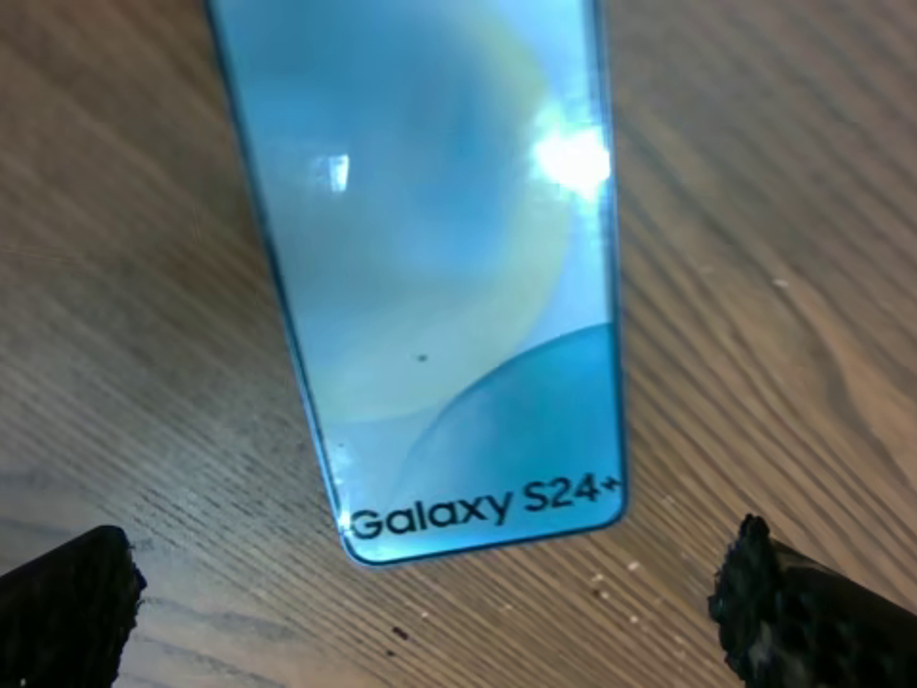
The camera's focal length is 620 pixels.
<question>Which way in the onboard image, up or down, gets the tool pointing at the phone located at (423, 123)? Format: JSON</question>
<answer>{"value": "up"}</answer>
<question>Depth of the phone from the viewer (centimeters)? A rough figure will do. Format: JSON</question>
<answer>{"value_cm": 13}</answer>
